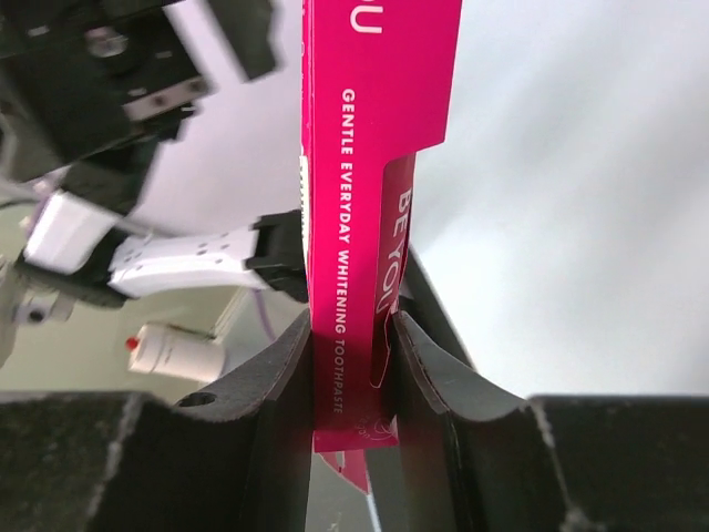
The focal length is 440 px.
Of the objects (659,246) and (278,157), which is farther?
(278,157)

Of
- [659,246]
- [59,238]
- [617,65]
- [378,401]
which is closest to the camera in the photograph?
[378,401]

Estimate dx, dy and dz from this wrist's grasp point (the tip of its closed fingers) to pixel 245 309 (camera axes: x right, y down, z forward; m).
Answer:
(-0.231, 0.066, 0.731)

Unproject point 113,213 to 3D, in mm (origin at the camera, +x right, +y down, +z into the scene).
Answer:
(-210, -48, 367)

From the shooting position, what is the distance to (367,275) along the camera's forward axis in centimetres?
10.8

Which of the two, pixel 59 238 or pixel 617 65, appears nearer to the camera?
pixel 617 65

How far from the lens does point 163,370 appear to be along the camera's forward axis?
820 mm

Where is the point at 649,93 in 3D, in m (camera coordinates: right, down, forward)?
(0.219, -0.132, 0.323)

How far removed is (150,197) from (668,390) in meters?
0.742

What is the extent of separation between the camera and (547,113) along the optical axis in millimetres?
399

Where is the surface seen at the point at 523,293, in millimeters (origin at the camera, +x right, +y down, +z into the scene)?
(136, 20, 359)

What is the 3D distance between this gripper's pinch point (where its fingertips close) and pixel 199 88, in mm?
168

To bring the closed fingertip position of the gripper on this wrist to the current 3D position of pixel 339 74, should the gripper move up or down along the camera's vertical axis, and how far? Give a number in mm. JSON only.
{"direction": "up", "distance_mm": 57}

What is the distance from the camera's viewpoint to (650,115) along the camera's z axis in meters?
0.317

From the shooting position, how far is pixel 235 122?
68.7cm

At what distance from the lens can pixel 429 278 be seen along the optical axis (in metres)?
0.462

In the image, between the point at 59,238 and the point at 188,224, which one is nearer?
the point at 59,238

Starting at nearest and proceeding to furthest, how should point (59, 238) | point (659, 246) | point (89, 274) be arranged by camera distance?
point (659, 246), point (59, 238), point (89, 274)

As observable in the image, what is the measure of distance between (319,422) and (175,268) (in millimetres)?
444

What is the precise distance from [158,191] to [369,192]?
720mm

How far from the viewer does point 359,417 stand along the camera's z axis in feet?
0.411

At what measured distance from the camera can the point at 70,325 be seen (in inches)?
35.19

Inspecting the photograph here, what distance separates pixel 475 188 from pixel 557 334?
0.183m

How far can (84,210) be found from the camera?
0.389 meters

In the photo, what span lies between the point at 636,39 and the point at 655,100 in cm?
6.9

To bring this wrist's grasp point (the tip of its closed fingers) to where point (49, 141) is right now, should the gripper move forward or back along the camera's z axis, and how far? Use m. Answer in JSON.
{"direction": "forward", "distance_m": 0.049}
